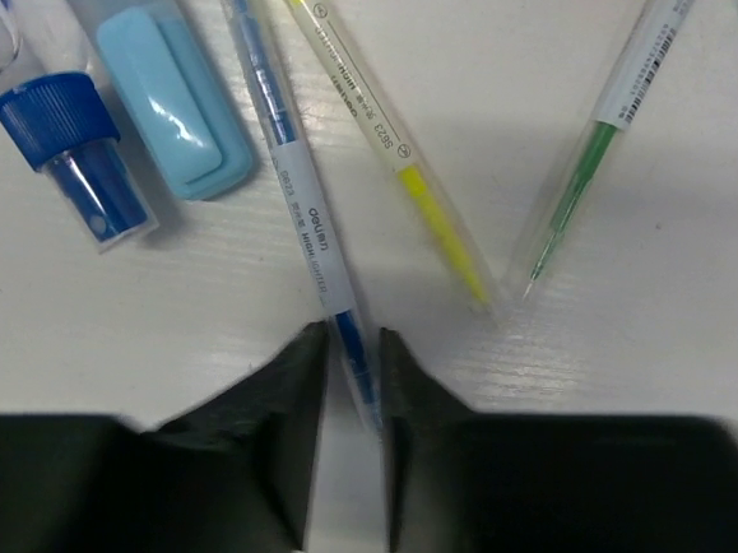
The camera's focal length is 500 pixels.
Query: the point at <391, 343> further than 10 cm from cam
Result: Yep
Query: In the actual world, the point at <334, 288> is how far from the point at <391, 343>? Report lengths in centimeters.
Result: Close to 2.7 cm.
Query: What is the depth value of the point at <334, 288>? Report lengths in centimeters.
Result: That's 14.3 cm.
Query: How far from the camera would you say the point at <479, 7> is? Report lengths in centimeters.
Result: 13.1 cm, roughly.
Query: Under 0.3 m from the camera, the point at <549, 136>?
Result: Yep
